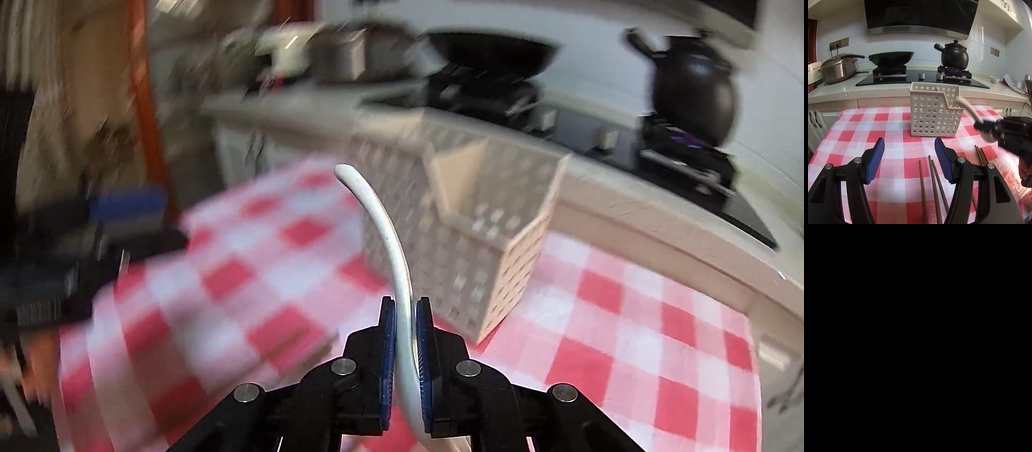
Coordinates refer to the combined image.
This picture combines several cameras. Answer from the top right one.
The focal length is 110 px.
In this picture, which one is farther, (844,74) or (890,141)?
(844,74)

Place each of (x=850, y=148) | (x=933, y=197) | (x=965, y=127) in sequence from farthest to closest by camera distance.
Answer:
(x=965, y=127), (x=850, y=148), (x=933, y=197)

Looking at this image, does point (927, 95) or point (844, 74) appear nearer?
point (927, 95)

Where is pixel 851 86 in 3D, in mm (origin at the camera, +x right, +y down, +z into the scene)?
(-362, -138, 468)

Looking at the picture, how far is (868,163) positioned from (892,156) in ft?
0.635

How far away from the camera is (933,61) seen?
0.951 metres

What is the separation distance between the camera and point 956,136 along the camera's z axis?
329mm

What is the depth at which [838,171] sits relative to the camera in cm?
5.6

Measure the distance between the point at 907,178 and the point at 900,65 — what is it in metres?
0.616

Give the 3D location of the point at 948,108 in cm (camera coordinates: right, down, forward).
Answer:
(7.3, -0.9, 26.4)

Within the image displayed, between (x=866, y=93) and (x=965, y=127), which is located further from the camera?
(x=866, y=93)

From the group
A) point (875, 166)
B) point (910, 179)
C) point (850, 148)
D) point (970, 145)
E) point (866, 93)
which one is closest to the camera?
point (875, 166)

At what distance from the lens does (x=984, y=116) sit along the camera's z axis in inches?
17.76

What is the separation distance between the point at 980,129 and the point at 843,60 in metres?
0.830

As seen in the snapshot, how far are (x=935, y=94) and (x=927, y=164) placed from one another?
169 millimetres

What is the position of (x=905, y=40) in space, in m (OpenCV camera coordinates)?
(-0.114, -0.661, 0.810)

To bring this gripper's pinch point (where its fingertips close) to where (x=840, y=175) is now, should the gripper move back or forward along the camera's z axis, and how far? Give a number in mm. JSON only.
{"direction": "back", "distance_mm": 76}

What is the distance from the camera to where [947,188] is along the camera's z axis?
179mm

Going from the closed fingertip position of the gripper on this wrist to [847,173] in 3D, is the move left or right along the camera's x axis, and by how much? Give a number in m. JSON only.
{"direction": "left", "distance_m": 0.038}

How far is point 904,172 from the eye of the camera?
0.699 ft

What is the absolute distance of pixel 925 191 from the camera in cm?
17.4

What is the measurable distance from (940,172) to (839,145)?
0.305m

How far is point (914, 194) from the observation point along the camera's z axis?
165 millimetres

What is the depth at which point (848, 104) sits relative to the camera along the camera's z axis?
0.442 metres

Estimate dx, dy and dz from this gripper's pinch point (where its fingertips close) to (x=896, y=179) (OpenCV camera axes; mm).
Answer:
(-36, 111, 64)

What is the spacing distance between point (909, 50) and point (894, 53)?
1.403 ft

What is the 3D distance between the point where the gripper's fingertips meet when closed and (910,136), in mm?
195
